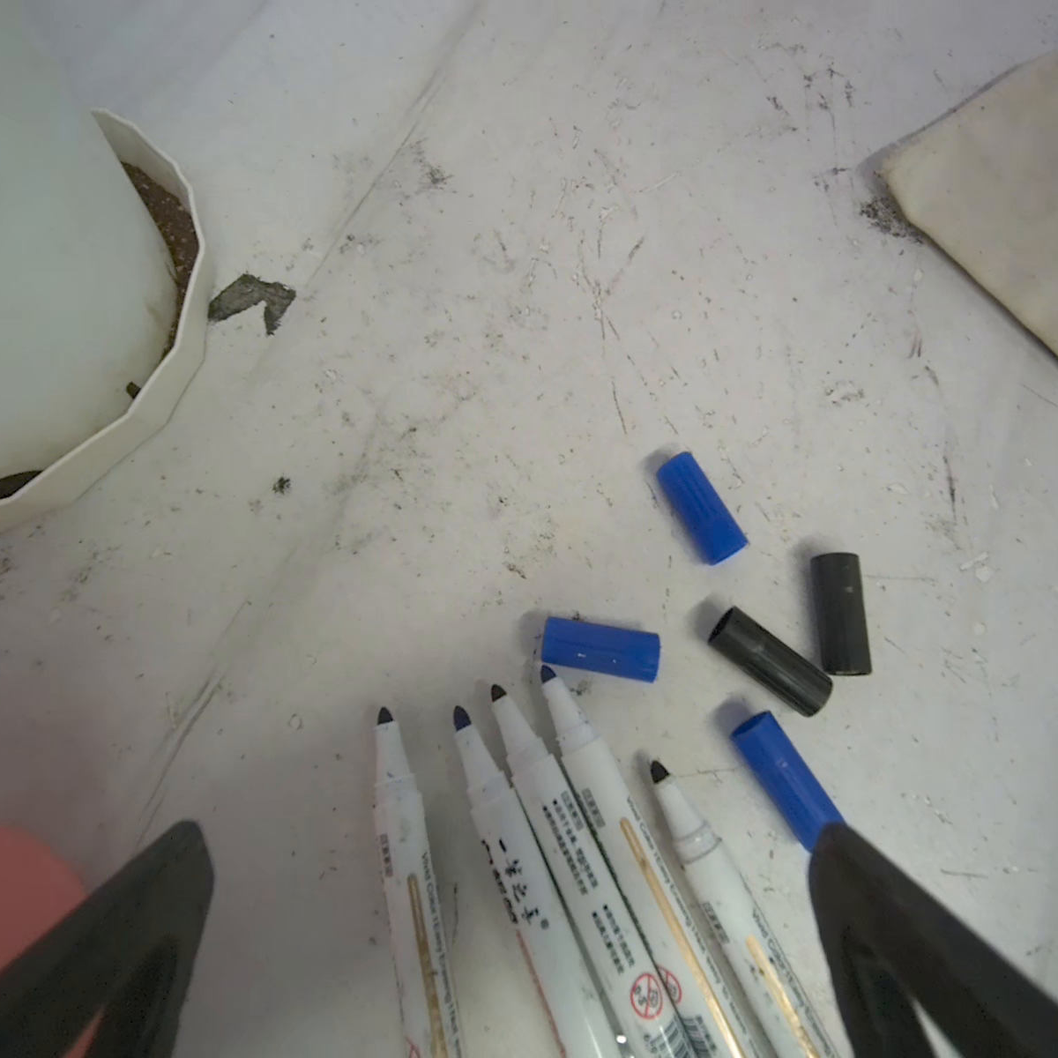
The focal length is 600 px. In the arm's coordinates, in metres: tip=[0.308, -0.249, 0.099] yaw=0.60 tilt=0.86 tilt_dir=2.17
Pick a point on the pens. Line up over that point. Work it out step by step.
Pens: pixel (563, 852)
Spot straight below the gripper: (509, 834)
Gap right in the picture ≈ 0.015 m
Gap up in the picture ≈ -0.004 m
Picture right, in the arm's axes = (cos(yaw), sin(yaw)) = (cos(0.60), sin(0.60)) = (0.825, 0.565)
Picture up, in the arm's axes = (-sin(yaw), cos(yaw)) = (-0.565, 0.825)
Move = gap right × picture right + gap up × picture up = 0.015 × (0.825, 0.565) + (-0.004) × (-0.565, 0.825) = (0.015, 0.005) m
New position = tip + move = (0.308, -0.249) + (0.015, 0.005) = (0.323, -0.244) m
Distance to move = √(0.015² + 0.005²) = 0.016 m
Lined up to begin with (within 0.02 m)? 0.016 < 0.02, so yes
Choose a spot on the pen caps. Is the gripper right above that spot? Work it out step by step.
Pen caps: pixel (599, 649)
Spot straight below the gripper: (509, 834)
Gap right in the picture ≈ 0.027 m
Gap up in the picture ≈ 0.045 m
Picture right, in the arm's axes = (cos(yaw), sin(yaw)) = (cos(0.60), sin(0.60)) = (0.825, 0.565)
Picture up, in the arm's axes = (-sin(yaw), cos(yaw)) = (-0.565, 0.825)
Move = gap right × picture right + gap up × picture up = 0.027 × (0.825, 0.565) + 0.045 × (-0.565, 0.825) = (-0.003, 0.052) m
New position = tip + move = (0.308, -0.249) + (-0.003, 0.052) = (0.305, -0.197) m
Distance to move = √((-0.003)² + 0.052²) = 0.052 m
Lined up (within 0.02 m)? 0.052 ≥ 0.02, so no
